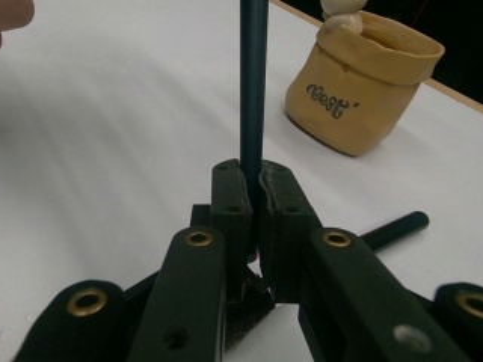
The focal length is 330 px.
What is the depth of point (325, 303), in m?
0.066
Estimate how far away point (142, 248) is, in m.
0.152
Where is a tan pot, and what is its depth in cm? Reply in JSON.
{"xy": [353, 88], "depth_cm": 20.7}
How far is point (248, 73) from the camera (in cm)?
7.7
